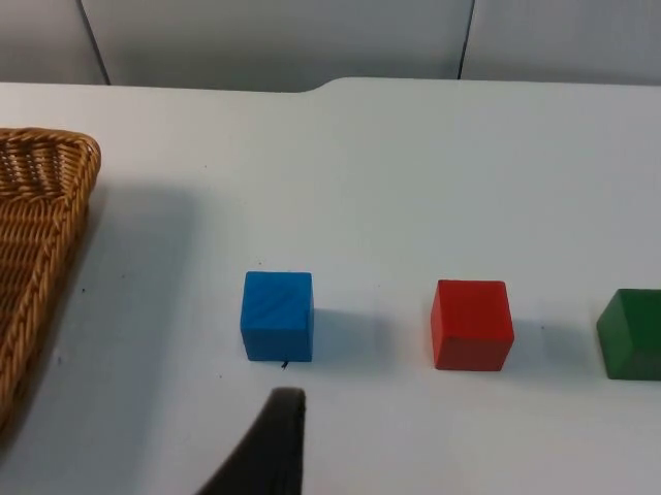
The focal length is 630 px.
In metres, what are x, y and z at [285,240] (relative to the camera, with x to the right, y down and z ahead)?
(-0.037, -0.021, 0.523)

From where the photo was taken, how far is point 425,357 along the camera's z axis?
0.458 m

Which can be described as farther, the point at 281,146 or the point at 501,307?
the point at 281,146

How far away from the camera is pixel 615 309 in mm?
443

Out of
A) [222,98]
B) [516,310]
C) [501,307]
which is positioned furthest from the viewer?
[222,98]

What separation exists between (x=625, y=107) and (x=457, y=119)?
16.7cm

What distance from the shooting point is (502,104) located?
62.7 centimetres

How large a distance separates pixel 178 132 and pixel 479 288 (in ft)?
1.087

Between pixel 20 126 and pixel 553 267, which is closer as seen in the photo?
pixel 553 267

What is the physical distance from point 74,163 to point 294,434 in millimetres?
471

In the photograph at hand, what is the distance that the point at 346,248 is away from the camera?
519mm

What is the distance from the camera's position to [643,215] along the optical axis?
1.771 ft

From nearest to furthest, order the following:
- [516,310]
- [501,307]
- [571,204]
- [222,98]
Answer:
[501,307] < [516,310] < [571,204] < [222,98]

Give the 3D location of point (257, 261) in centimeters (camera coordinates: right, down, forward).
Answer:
(-5.8, -0.4, 51.1)

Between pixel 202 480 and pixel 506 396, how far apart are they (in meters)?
0.212

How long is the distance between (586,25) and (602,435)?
40.4cm

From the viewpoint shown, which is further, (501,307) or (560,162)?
(560,162)

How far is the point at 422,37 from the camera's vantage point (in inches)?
25.19

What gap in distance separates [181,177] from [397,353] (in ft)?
0.837

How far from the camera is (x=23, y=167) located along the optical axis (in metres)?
0.520

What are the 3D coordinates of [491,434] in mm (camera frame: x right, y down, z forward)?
(108, 113, 423)

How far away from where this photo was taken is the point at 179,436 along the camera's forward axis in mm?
422

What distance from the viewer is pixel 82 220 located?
50.1 cm
